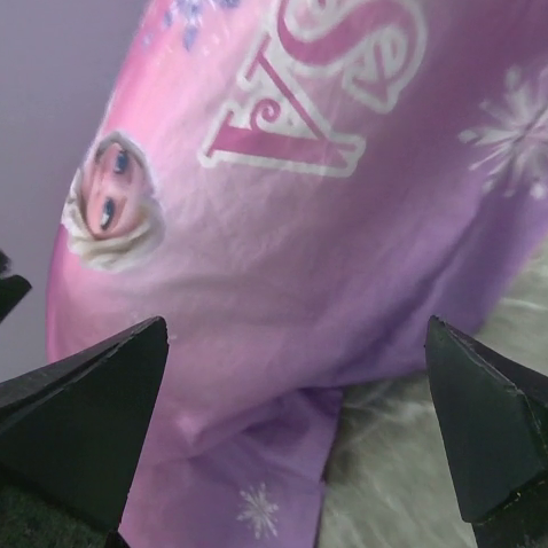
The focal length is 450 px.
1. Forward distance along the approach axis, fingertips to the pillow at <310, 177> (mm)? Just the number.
109
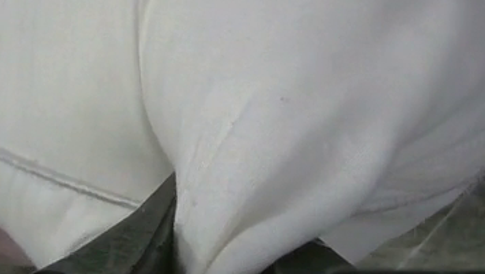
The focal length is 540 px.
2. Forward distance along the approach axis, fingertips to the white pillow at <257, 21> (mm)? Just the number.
15
